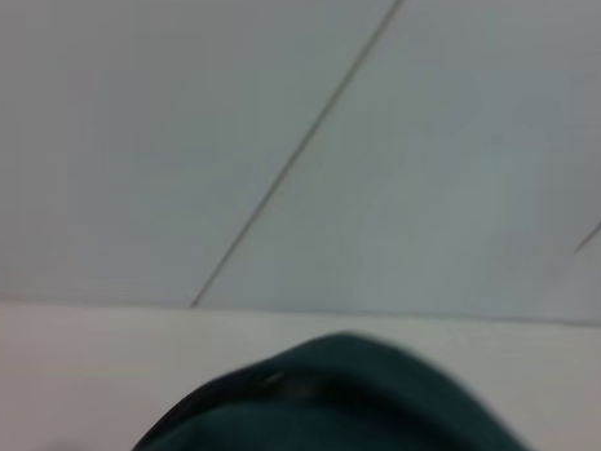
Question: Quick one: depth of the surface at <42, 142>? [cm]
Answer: 36

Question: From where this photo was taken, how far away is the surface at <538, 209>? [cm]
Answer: 62

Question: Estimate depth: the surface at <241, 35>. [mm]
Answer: 369

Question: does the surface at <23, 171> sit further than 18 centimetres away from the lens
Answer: yes

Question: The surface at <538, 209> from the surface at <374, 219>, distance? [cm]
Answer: 17

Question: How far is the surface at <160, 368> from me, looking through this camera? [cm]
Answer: 45

